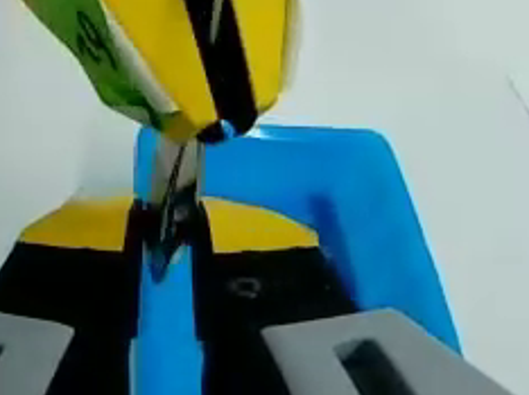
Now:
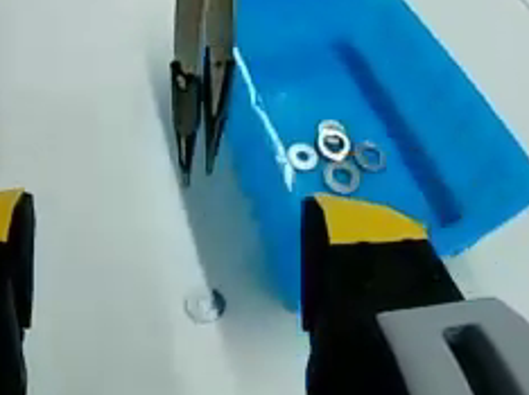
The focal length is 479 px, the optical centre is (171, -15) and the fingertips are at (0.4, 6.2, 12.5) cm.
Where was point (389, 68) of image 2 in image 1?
[362, 247]
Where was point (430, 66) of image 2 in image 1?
[408, 266]
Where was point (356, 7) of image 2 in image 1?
[346, 168]
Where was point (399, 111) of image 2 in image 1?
[360, 298]
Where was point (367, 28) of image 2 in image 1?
[352, 191]
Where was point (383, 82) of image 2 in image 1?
[351, 256]
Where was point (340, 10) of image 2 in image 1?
[328, 165]
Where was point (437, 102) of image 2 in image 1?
[402, 302]
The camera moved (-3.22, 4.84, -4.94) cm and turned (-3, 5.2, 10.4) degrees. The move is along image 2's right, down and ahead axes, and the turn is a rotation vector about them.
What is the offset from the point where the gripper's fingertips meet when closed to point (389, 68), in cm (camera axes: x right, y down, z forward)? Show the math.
Same point in image 1: (362, 247)
Lens distortion: too large to triangulate
Depth by eye ≈ 25.3 cm
Right of the camera ≈ 12.6 cm
Down from the camera ≈ 4.8 cm
From the fingertips = (right, down, depth) - fingertips = (12.6, 4.8, 25.3) - (0.4, 6.2, 12.5) = (12.2, -1.4, 12.8) cm
Would the fingertips close on that exact spot? no
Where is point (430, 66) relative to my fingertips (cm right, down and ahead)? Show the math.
Same point in image 1: (408, 266)
Lens distortion: too large to triangulate
Depth by eye ≈ 22.4 cm
Right of the camera ≈ 13.7 cm
Down from the camera ≈ 4.3 cm
From the fingertips = (right, down, depth) - fingertips = (13.7, 4.3, 22.4) - (0.4, 6.2, 12.5) = (13.3, -1.9, 9.9) cm
Would the fingertips close on that exact spot? no
